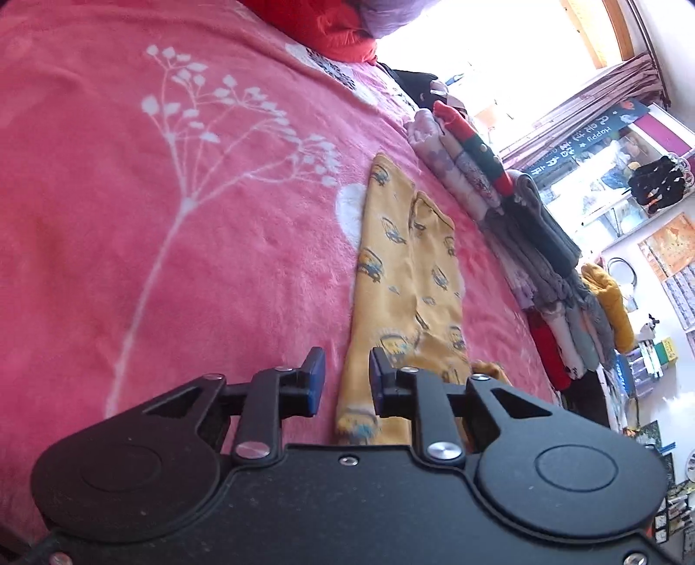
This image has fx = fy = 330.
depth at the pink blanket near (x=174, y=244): 141 mm
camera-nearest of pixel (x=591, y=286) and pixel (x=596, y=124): Pixel (x=591, y=286)
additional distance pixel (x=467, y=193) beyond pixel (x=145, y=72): 406 mm
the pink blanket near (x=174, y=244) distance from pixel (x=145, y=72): 148 mm
